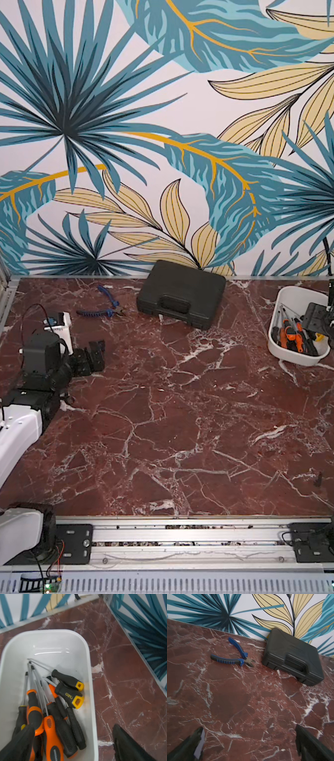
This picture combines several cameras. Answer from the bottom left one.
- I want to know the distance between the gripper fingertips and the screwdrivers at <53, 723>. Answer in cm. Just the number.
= 9.2
